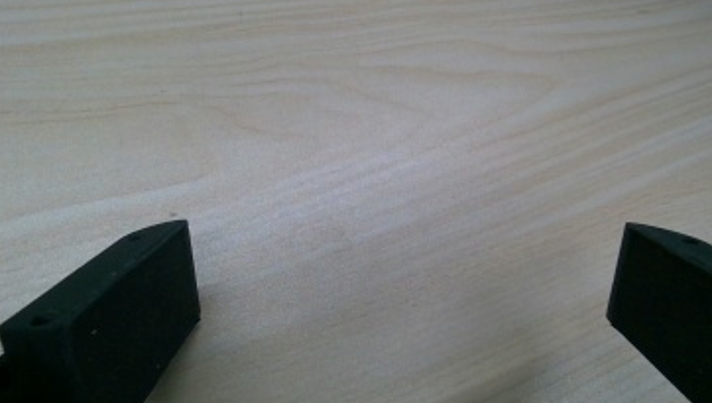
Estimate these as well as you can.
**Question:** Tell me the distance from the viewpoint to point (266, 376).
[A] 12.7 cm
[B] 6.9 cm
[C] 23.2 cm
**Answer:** A

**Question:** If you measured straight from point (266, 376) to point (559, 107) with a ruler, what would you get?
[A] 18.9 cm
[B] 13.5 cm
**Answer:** A

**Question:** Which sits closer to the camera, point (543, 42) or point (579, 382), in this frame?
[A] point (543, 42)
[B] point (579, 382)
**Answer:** B

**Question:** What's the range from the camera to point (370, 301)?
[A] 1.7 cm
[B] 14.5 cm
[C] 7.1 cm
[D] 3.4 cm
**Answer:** B

